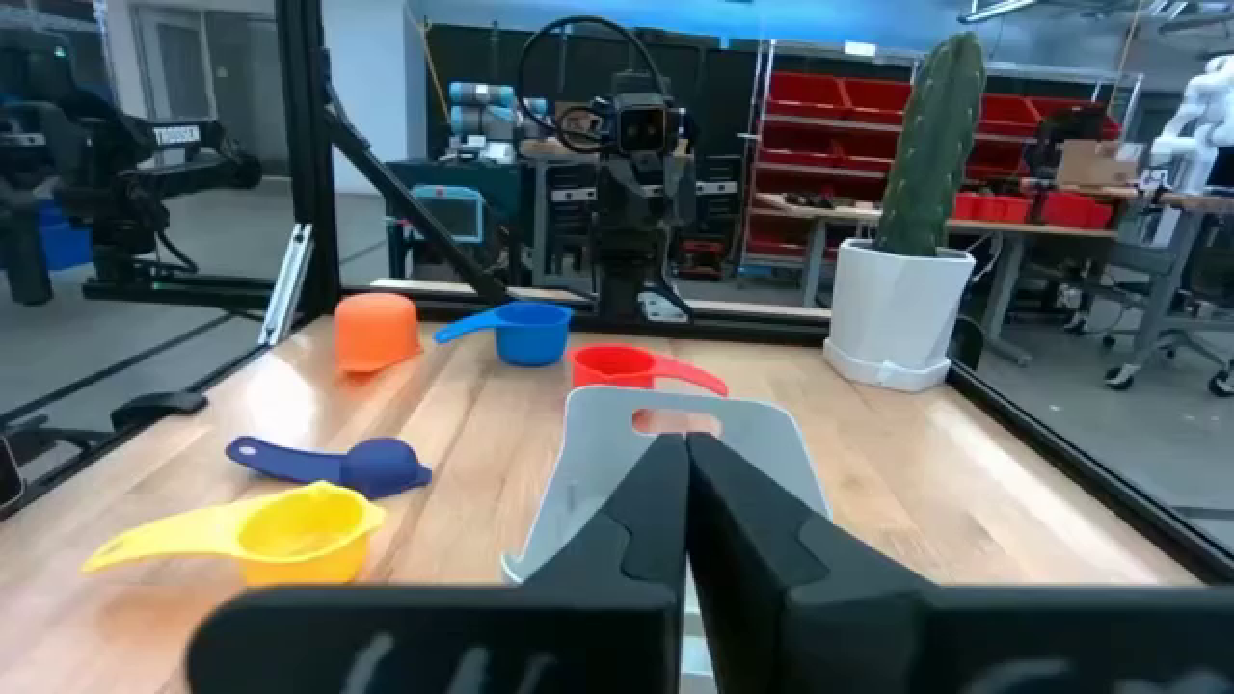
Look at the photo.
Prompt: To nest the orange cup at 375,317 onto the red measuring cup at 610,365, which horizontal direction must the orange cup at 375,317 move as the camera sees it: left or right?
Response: Right

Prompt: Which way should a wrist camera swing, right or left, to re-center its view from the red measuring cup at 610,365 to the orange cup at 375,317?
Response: Left

